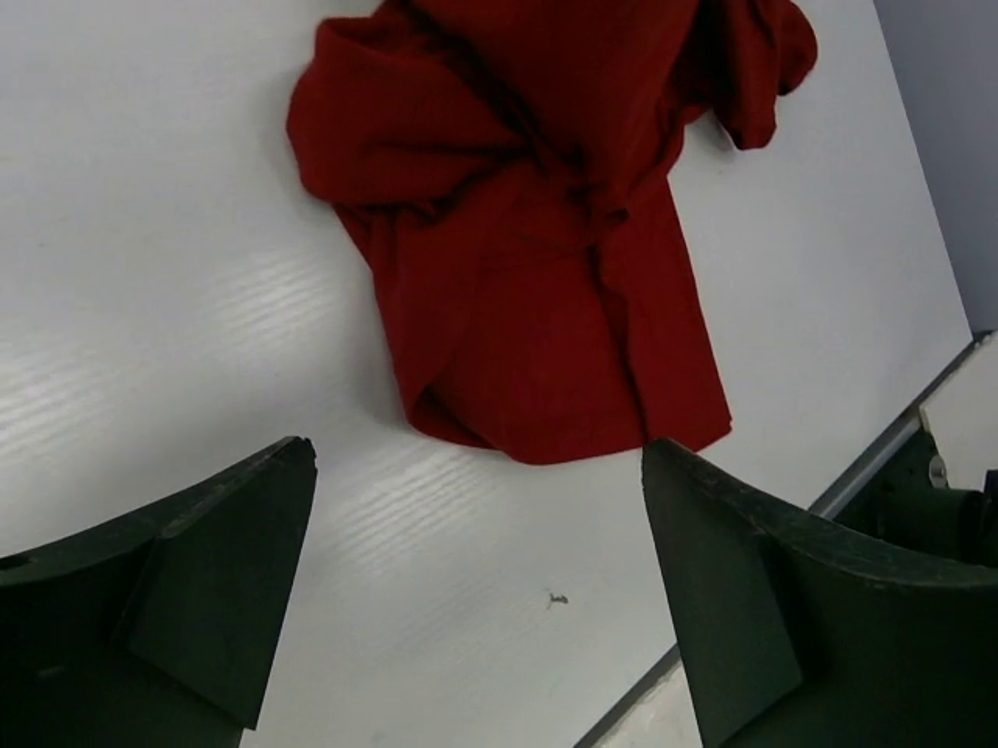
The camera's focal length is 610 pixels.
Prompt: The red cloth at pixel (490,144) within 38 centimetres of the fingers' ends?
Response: Yep

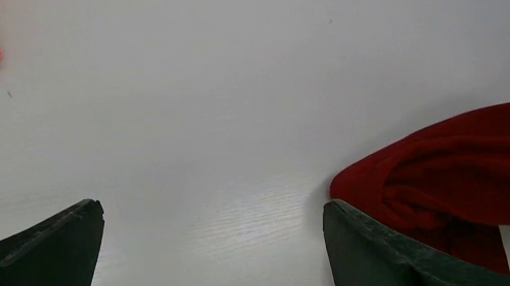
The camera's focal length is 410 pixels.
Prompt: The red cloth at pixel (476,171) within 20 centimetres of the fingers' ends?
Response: Nope

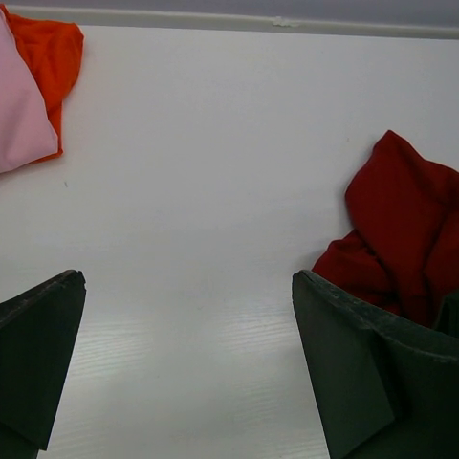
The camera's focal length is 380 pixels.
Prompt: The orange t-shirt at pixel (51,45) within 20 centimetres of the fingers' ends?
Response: Nope

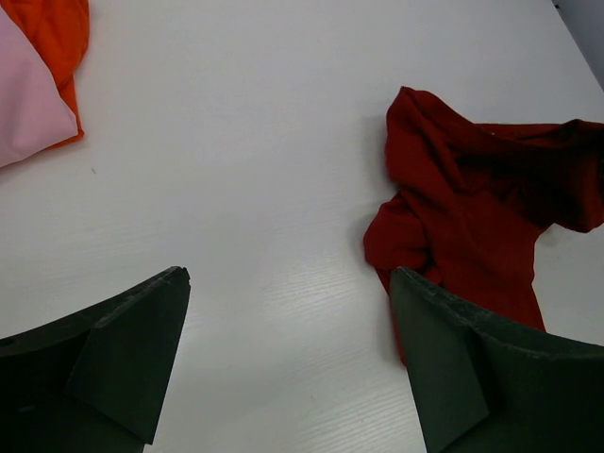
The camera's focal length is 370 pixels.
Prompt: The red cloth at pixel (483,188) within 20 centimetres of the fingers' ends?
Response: Nope

